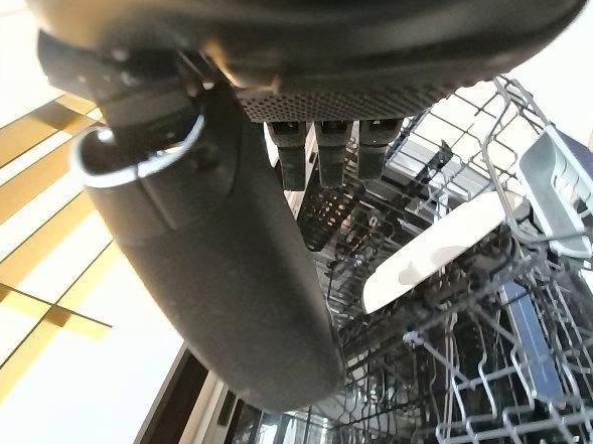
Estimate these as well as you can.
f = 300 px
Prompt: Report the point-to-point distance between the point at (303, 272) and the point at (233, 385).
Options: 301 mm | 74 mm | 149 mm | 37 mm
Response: 37 mm

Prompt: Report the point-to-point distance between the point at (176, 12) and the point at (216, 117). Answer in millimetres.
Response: 14 mm

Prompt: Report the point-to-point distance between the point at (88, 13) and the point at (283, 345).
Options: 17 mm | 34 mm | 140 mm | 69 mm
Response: 69 mm

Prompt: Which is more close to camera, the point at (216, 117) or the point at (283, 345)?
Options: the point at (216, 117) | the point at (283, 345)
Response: the point at (216, 117)

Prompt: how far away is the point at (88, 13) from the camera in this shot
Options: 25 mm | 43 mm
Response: 43 mm

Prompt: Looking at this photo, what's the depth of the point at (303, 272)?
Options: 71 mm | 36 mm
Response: 71 mm

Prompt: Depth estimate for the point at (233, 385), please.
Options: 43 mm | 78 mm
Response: 78 mm

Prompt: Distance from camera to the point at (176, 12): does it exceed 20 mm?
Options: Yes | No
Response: Yes

